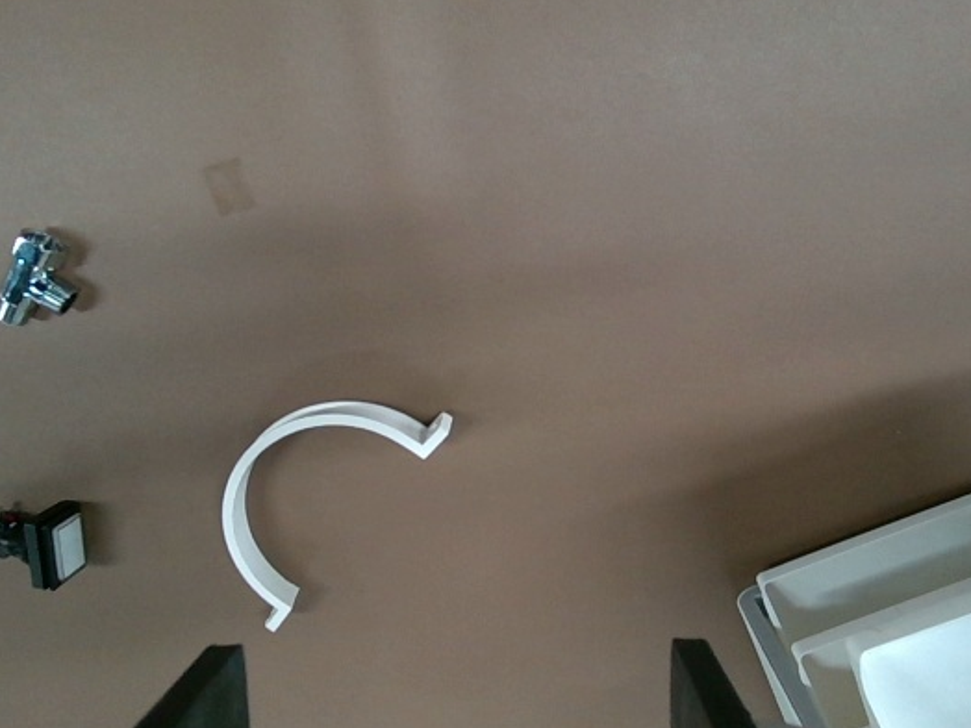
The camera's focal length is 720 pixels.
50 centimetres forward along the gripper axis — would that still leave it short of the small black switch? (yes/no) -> no
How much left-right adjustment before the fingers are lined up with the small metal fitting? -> Should be 27.0 centimetres left.
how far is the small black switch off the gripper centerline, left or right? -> Just about 29.3 centimetres left.
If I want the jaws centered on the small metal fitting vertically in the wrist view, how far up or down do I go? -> Around 9.9 centimetres up, I think.
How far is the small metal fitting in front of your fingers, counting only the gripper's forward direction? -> Estimated 26.9 centimetres.
